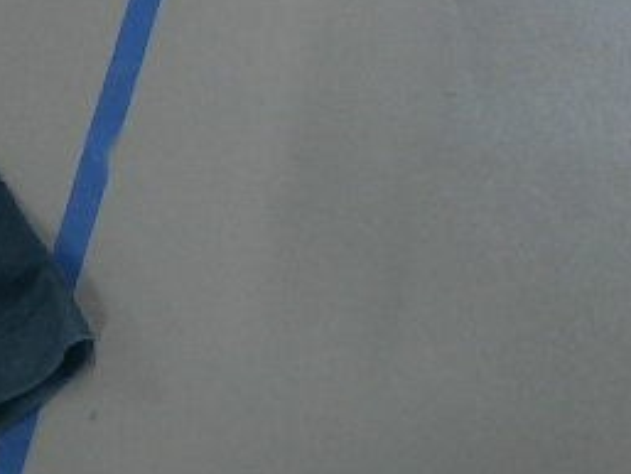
If I'm looking through this camera, how far away is the point at 403,168? Tell me briefly.
33.5 cm.
From where this photo was taken, how far away is the point at 308,320? Tell me briefly.
Close to 33.2 cm.
How much is the distance from the point at 565,111 to the point at 308,320? Tell me briefly.
Around 9.7 cm, point to point.
